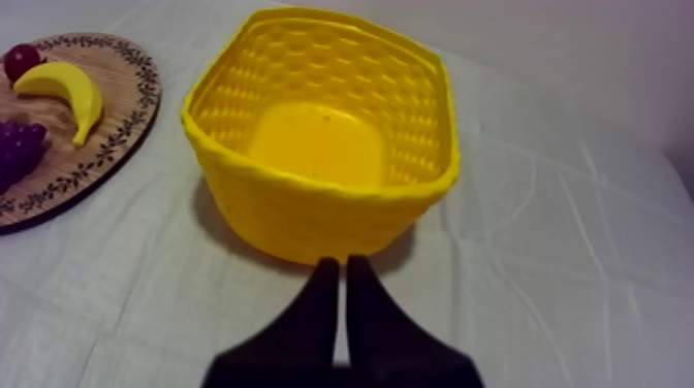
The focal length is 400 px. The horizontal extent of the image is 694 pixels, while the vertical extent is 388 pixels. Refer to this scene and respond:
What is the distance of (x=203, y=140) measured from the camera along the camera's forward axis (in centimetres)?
20.9

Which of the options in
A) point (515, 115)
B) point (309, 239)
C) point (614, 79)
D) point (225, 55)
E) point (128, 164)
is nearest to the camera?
point (309, 239)

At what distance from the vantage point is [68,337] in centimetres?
20.1

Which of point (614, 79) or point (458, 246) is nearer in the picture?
point (458, 246)

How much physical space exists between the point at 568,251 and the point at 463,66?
33.0 centimetres

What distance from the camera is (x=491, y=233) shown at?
36.3cm

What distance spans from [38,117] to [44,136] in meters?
0.037

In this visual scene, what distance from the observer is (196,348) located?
22.8 centimetres

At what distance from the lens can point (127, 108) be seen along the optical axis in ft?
1.093

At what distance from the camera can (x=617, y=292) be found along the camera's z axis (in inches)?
14.06

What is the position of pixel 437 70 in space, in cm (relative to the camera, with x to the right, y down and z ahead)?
(7.1, -11.2, 34.5)

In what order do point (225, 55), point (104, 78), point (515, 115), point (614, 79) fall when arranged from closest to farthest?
1. point (225, 55)
2. point (104, 78)
3. point (515, 115)
4. point (614, 79)

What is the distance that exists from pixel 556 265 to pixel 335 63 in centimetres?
29.6

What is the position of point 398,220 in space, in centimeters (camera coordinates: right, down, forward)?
(2.3, 1.5, 23.4)

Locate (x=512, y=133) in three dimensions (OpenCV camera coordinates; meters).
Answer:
(0.200, -0.080, 0.490)

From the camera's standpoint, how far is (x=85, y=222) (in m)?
0.258

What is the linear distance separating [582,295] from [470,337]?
0.147 metres

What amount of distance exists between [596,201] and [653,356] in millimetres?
211

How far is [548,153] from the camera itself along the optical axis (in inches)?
19.12

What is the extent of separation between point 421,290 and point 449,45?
1.429ft

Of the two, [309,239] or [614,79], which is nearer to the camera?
[309,239]

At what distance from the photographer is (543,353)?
290 millimetres

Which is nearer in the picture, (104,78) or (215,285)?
(215,285)
